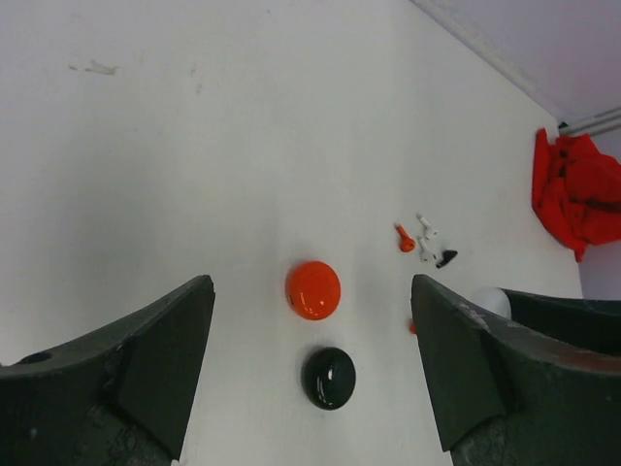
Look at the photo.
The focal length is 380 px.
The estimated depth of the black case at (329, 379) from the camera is 0.299 metres.
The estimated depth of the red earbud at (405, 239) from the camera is 0.410 metres.
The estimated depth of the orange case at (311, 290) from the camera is 0.305 metres.
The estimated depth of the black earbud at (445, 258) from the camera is 0.453 metres.
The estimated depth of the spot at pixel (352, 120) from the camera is 0.398 metres.
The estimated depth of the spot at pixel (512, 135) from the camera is 0.650 metres.
